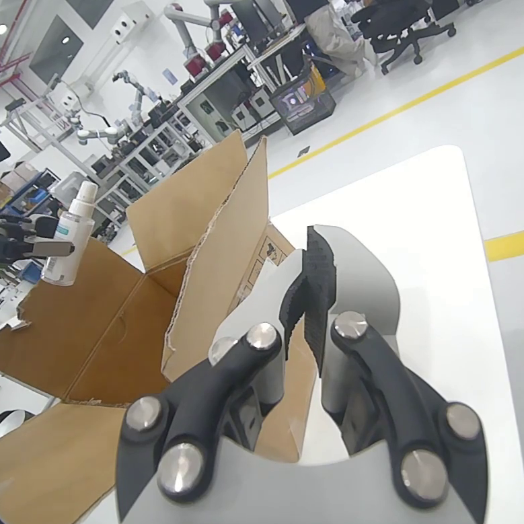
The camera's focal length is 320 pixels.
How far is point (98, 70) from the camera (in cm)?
543.4
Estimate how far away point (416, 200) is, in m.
0.513
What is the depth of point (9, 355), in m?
0.393
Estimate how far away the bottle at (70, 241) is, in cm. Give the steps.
True size ≈ 14.3 cm
Edge pixels: (56, 284), (90, 181)
Apparent size = √((90 - 56)² + (284 - 181)²) = 108 px
Depth = focal length · true size / apparent size = 320 · 14.3 / 108 = 42.4 cm
